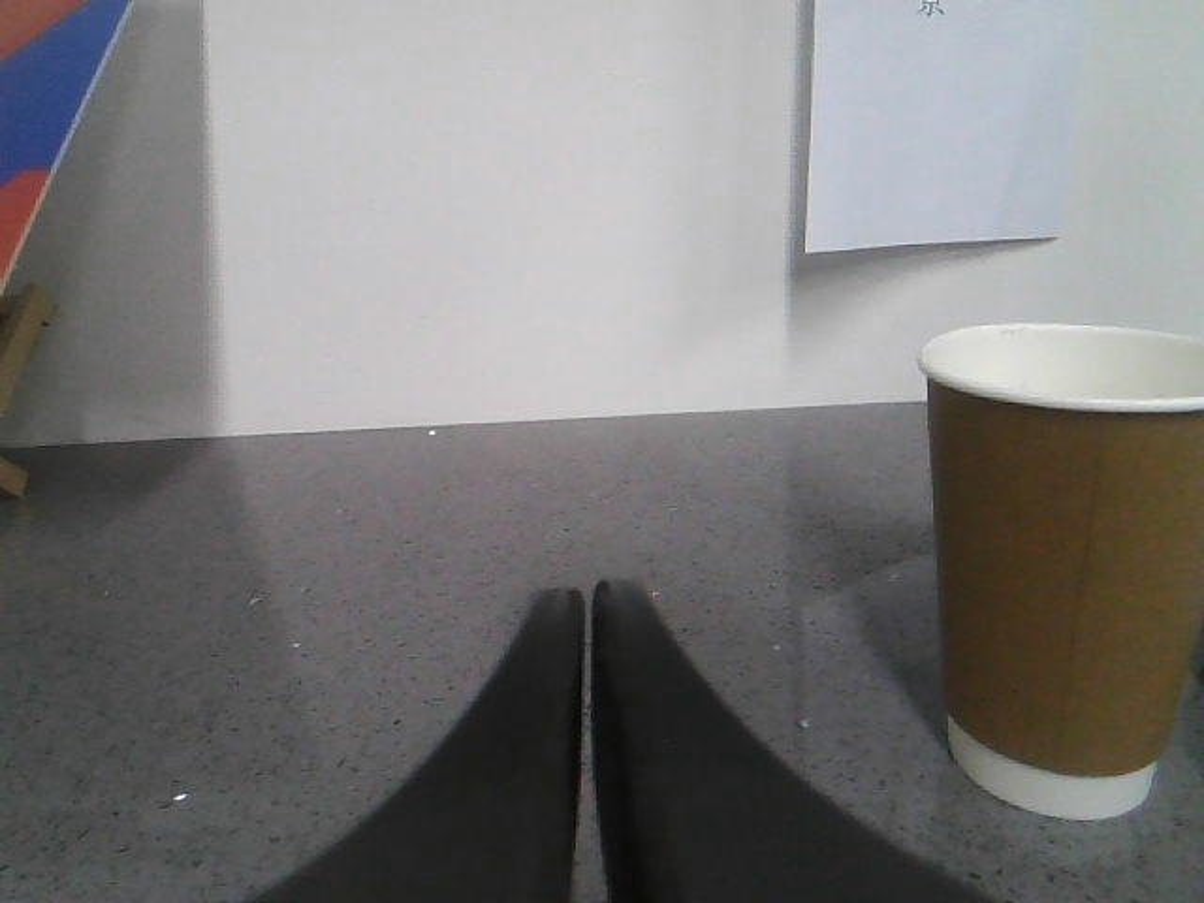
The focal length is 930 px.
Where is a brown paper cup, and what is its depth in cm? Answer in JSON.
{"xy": [1071, 565], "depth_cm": 24.2}
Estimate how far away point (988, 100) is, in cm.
59.8
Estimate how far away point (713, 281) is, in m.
0.64
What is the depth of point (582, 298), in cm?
63.9
